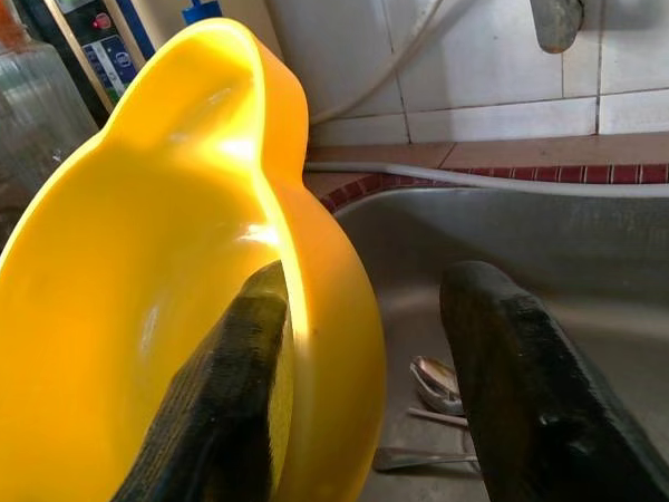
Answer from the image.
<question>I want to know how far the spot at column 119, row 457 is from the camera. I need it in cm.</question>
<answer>about 14.8 centimetres</answer>
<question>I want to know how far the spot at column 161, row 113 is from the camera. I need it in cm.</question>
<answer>about 13.5 centimetres</answer>
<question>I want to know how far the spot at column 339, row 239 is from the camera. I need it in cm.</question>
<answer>about 8.4 centimetres</answer>
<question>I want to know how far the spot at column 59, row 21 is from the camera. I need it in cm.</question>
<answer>about 41.6 centimetres</answer>
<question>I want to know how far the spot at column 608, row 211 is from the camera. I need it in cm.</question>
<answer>about 35.8 centimetres</answer>
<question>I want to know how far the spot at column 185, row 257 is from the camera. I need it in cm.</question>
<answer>about 16.3 centimetres</answer>
